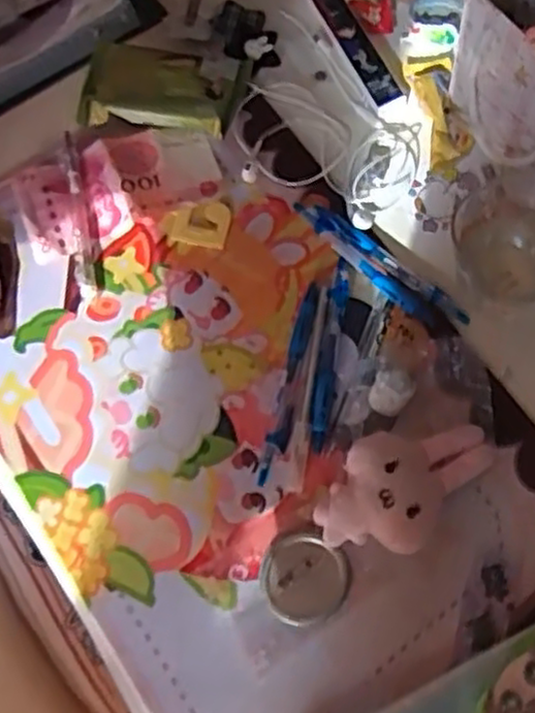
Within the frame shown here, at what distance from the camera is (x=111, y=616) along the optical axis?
509 mm

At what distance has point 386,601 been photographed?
0.492 m

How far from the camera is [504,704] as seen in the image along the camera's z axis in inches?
17.69

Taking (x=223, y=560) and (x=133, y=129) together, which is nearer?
(x=223, y=560)

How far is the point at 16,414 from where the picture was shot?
554 millimetres

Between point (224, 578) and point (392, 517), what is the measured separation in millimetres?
117

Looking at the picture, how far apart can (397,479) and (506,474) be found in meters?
0.085

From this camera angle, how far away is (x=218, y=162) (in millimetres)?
597

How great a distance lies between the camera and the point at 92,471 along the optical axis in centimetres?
53.5

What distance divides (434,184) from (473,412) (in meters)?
0.182

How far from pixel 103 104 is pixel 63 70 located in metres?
0.086

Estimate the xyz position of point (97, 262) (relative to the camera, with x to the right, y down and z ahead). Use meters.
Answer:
(-0.122, -0.072, 0.579)

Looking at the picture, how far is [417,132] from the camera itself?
1.897ft

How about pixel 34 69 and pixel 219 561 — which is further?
pixel 34 69

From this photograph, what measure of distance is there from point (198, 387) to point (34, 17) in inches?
12.84

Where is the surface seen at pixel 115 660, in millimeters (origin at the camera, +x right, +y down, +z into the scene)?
(-87, 181, 503)

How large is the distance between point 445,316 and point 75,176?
0.298 m

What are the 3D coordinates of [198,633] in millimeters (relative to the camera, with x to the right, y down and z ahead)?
(-38, 168, 502)

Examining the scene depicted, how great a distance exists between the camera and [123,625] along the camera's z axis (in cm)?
50.6

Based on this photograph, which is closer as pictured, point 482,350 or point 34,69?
point 482,350

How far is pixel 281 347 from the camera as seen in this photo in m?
0.548
